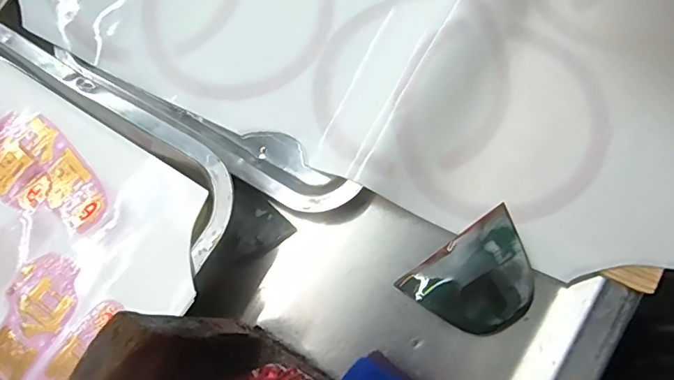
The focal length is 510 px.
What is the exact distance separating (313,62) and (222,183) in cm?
13.0

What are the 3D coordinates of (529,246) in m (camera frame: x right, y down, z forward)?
(0.124, 0.036, 0.327)

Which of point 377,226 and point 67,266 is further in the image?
point 377,226

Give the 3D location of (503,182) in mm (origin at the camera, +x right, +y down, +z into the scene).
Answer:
(111, -5, 341)

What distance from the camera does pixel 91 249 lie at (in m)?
0.294

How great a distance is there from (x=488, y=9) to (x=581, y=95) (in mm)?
86

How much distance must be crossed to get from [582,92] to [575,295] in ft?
0.445

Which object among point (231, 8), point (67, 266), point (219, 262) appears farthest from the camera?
point (231, 8)

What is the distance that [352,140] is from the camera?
0.340m

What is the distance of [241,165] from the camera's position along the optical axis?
33.8 cm

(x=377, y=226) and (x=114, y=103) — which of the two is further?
(x=377, y=226)

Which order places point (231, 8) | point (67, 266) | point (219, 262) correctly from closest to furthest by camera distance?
1. point (67, 266)
2. point (219, 262)
3. point (231, 8)

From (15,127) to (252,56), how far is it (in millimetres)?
163

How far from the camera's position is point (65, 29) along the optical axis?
0.372 metres

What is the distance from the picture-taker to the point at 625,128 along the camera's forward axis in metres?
0.334

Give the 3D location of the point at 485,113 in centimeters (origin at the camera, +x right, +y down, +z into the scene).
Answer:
(10.1, -5.2, 34.7)

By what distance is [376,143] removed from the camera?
1.090 ft

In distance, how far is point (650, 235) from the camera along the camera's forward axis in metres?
0.316

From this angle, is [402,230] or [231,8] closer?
[402,230]

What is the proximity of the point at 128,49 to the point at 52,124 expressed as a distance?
0.291 ft

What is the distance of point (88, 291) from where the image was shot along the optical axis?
285mm

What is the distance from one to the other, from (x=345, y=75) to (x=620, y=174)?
7.63 inches

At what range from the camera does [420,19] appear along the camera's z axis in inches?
13.91
